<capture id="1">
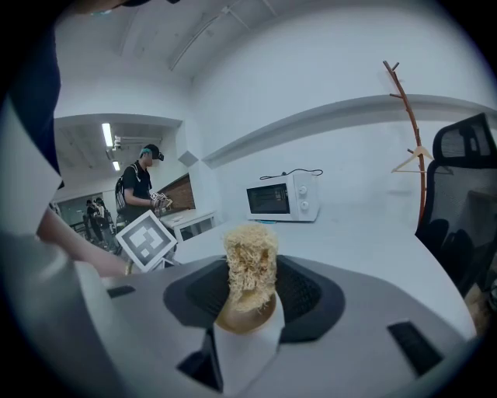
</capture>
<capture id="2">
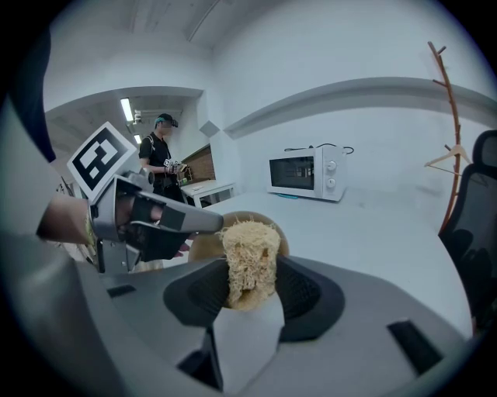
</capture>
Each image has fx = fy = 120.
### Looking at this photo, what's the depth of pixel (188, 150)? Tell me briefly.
Looks like 2751mm.

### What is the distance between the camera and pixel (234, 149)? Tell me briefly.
Close to 1613mm.

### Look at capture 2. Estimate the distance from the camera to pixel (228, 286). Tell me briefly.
Maybe 95mm.

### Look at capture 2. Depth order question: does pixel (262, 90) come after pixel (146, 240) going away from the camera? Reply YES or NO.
YES.

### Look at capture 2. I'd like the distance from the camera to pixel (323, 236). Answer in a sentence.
It's about 295mm away.

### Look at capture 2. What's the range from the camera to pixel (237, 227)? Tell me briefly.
Depth: 107mm.

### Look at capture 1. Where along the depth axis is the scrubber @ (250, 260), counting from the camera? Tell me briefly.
99mm, roughly.

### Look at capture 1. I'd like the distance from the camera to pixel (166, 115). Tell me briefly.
1210mm.

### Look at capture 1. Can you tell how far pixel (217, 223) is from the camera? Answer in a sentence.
It's roughly 1484mm from the lens.

